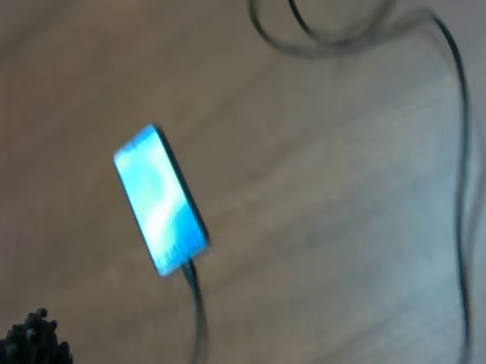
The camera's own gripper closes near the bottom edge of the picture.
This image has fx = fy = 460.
Please report the left/right offset of the phone at pixel [165, 209] from the gripper. left 6.1 inches
How far ahead of the fingertips, in the direction they point, is the phone at pixel [165, 209]? 14.9 inches
